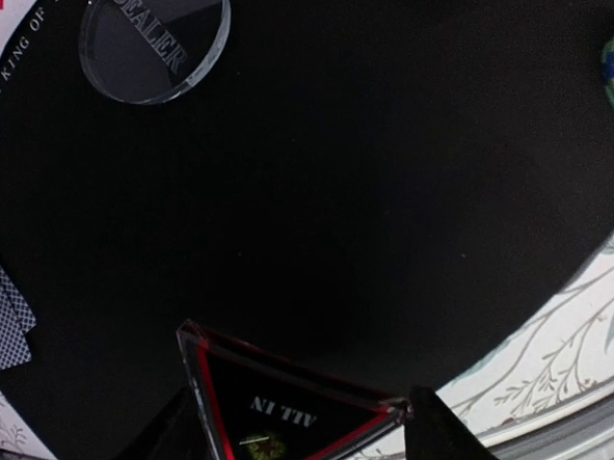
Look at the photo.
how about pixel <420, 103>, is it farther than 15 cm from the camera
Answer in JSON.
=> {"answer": false}
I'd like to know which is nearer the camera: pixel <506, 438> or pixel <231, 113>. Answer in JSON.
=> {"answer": "pixel <231, 113>"}
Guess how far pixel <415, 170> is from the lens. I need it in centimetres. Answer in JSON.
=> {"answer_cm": 11.2}
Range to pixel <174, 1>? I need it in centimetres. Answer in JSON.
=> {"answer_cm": 10.1}
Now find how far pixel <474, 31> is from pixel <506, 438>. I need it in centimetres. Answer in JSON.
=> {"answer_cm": 18.4}
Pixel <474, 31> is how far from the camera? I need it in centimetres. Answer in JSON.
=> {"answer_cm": 9.9}
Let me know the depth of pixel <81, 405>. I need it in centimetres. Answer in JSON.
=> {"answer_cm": 14.4}
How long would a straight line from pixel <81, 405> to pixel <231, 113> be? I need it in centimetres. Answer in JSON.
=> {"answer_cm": 16.4}
